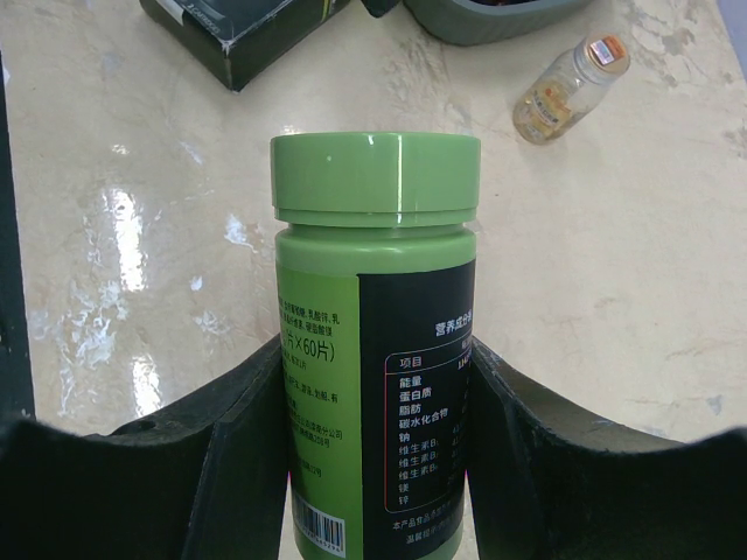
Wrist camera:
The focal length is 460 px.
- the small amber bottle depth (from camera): 35.1 cm
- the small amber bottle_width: 4.8 cm
